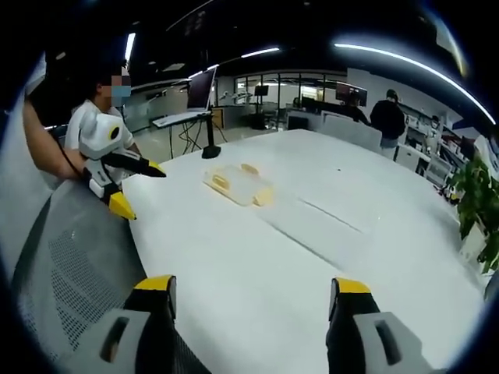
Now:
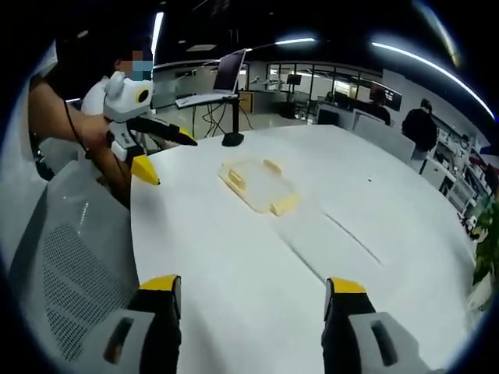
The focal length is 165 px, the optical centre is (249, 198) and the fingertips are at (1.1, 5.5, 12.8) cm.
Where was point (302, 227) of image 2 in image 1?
[283, 212]
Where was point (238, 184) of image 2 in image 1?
[222, 185]
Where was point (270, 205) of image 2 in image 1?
[253, 198]
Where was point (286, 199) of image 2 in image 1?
[266, 193]
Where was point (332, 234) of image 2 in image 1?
[312, 215]
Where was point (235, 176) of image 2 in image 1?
[220, 179]
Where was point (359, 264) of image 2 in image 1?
[341, 236]
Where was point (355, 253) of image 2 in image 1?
[335, 228]
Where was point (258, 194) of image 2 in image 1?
[241, 192]
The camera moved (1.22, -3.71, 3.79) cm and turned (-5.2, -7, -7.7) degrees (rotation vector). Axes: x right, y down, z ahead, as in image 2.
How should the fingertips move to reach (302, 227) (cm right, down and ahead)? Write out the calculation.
In image 1: (283, 212)
Lens distortion: small
With the camera's turn undone = (283, 212) rotated by (5.2, 7, 7.7) degrees = (303, 203)
Parallax in y = 203 − 227 = -24 px
Pixels from centre = 203 − 198 = 5 px
Depth = (focal length × move down − pixels from centre × move ahead) / parallax = (165 × (-3.71) − 5 × 3.79) / (-24) = (-612.15 − 18.95) / (-24) = -631.1 / (-24) = 26.3 cm
Right of the camera ≈ 8.7 cm
Down from the camera ≈ 4.8 cm
From the fingertips = (right, down, depth) − fingertips = (8.7, 4.8, 26.3) − (1.1, 5.5, 12.8) = (7.6, -0.7, 13.5) cm
Between the fingers? no
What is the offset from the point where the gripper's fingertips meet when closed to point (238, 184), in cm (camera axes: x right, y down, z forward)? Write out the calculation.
In image 1: (222, 185)
Lens distortion: small
With the camera's turn undone = (222, 185) rotated by (5.2, 7, 7.7) degrees = (245, 168)
Parallax in y = 168 − 184 = -16 px
Pixels from centre = 168 − 198 = -30 px
Depth = (focal length × move down − pixels from centre × move ahead) / parallax = (165 × (-3.71) − (-30) × 3.79) / (-16) = (-612.15 − (-113.7)) / (-16) = -498.45 / (-16) = 31.2 cm
Right of the camera = (x − centre x) × depth / focal length = (238 − 249) × 31.2 / 165 = -2.1 cm
Down from the camera = (y − centre y) × depth / focal length = (184 − 198) × 31.2 / 165 = -2.6 cm
From the fingertips = (right, down, depth) − fingertips = (-2.1, -2.6, 31.2) − (1.1, 5.5, 12.8) = (-3.2, -8.1, 18.4) cm
Between the fingers? no
